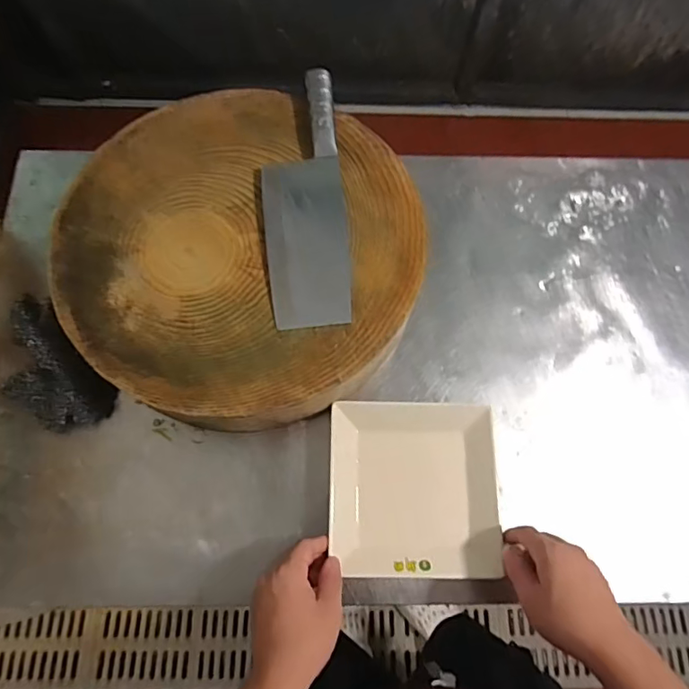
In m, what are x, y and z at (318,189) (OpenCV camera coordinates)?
(-0.031, -0.179, 0.587)

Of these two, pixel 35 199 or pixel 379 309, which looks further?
pixel 35 199

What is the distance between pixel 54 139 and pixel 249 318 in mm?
1798

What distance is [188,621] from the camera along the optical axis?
1.302 m

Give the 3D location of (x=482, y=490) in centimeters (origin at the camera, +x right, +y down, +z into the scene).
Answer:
(15.5, 16.4, 56.9)

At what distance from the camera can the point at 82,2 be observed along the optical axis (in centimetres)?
150.9

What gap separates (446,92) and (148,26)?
1012 mm

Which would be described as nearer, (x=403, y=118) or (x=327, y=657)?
(x=327, y=657)

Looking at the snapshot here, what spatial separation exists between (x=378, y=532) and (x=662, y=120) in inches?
81.85

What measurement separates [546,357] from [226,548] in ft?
1.515

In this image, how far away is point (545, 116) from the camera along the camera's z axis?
74.56 inches

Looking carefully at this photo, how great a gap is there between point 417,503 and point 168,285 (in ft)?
1.223

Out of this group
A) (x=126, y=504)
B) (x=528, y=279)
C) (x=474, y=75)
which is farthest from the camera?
(x=474, y=75)

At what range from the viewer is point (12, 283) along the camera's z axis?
0.715m

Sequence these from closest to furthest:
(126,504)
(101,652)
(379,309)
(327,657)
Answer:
(327,657), (379,309), (126,504), (101,652)

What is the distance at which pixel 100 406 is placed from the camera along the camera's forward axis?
619 millimetres

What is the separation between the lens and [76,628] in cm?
129.5

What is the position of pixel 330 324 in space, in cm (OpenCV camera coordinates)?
(-1.5, -2.2, 54.8)

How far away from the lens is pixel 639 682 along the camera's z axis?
15.42 inches

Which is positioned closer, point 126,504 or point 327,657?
point 327,657

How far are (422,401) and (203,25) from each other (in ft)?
4.963

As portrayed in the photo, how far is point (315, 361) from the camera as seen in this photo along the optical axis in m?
0.530

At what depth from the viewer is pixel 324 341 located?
0.539 m
